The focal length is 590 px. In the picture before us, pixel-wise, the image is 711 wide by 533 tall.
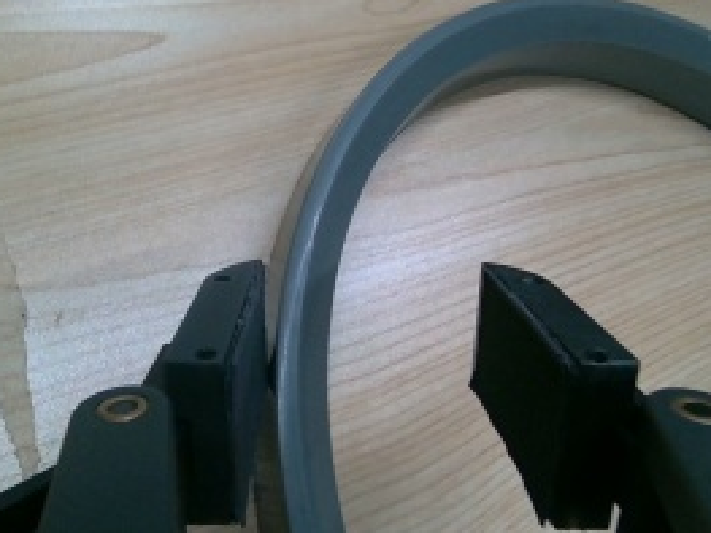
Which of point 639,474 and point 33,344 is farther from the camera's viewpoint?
point 33,344

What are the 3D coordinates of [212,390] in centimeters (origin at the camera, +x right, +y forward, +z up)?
(-1.7, 7.0, -1.5)

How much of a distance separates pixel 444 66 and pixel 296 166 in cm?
4.9

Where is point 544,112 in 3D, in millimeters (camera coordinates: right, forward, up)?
(59, 190, 49)

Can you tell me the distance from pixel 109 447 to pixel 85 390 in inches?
2.21

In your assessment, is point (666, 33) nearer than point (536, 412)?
No

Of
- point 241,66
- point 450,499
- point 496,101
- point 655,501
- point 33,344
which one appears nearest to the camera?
point 655,501

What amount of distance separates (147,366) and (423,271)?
70mm

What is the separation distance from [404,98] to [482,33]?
0.041 metres

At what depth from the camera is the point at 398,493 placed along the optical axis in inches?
4.89

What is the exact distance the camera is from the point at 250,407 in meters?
0.082

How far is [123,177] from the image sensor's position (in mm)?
128

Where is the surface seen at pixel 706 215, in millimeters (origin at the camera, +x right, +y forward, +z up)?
(116, 200, 17)

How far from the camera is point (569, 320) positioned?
0.081m

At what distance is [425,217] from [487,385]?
67 millimetres

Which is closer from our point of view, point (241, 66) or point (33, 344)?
point (33, 344)

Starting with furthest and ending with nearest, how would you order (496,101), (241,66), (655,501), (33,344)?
(496,101) > (241,66) > (33,344) > (655,501)

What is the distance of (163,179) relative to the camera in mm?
131

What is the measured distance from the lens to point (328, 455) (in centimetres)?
9.4

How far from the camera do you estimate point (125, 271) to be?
120 mm

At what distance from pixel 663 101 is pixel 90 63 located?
18.8 cm

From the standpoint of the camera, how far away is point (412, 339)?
140mm

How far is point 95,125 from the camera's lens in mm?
130
